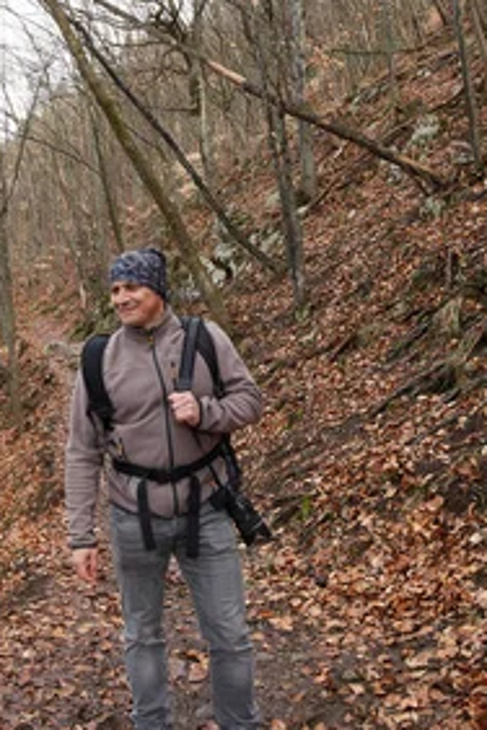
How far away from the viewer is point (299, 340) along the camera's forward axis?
11.5 meters

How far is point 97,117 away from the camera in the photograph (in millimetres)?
19918

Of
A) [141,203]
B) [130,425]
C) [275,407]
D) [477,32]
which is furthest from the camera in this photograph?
[141,203]

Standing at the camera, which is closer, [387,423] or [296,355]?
[387,423]

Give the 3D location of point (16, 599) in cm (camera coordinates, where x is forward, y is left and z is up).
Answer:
(739, 217, -220)

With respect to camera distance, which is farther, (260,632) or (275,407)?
(275,407)

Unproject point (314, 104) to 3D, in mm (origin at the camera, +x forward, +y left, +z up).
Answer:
(22093, -2052, 7643)

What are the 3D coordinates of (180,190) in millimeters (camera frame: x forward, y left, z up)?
(25433, 2166, 5950)

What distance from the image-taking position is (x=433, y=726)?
4.08 metres

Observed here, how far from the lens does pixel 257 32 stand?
11.2m

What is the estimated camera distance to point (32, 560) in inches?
344

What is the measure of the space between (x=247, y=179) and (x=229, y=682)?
18744 millimetres

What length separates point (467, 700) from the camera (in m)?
4.19

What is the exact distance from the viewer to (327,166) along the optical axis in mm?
16756

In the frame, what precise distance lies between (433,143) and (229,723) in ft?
37.4

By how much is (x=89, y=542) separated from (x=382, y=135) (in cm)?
1360

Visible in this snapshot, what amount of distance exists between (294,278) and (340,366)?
300cm

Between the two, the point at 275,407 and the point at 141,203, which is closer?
the point at 275,407

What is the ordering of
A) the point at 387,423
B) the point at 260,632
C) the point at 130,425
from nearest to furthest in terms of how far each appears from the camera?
the point at 130,425
the point at 260,632
the point at 387,423

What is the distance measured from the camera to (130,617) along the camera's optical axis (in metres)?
3.48

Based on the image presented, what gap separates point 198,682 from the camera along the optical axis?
189 inches

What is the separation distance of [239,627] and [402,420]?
4304 mm

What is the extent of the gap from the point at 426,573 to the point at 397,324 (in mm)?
4561
